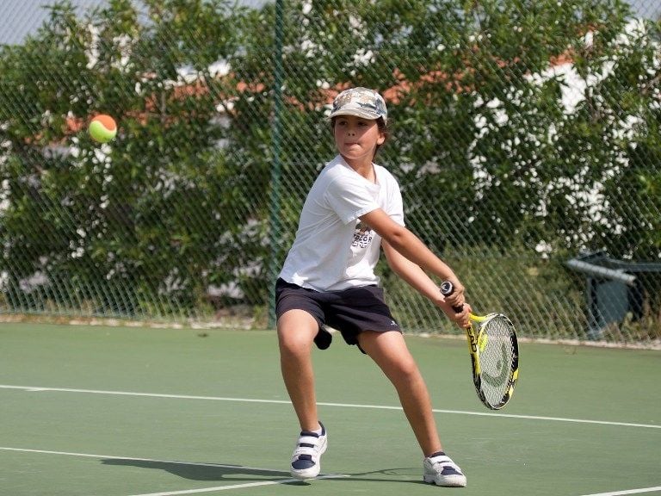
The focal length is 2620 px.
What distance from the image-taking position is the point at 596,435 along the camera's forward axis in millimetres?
12094

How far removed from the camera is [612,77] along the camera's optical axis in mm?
19547

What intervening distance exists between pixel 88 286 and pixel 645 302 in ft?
19.4

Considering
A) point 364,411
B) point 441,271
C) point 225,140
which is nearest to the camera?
point 441,271

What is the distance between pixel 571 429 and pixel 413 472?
256cm

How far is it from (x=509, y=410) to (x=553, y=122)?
6.41m

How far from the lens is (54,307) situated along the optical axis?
23.6m

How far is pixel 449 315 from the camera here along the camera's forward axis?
912 cm

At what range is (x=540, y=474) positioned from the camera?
9.92 metres

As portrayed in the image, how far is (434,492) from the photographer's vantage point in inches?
357

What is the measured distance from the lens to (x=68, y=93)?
77.6ft

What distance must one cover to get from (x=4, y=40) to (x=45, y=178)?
5.04ft

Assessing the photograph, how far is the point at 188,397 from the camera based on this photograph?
565 inches

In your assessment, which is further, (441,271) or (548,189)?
(548,189)

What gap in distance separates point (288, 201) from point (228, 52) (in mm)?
1512

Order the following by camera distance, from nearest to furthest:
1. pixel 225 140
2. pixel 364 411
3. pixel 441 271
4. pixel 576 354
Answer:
pixel 441 271 < pixel 364 411 < pixel 576 354 < pixel 225 140

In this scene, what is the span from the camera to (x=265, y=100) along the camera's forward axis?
22.2 m

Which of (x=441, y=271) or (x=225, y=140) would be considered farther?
(x=225, y=140)

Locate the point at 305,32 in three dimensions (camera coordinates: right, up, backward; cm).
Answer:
(-21, 181, -2195)

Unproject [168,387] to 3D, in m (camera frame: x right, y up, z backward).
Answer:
(-0.95, -0.81, -15.26)

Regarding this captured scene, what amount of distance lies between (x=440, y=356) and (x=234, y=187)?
419 cm

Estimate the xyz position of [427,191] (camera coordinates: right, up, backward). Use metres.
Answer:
(0.77, 0.45, -20.67)
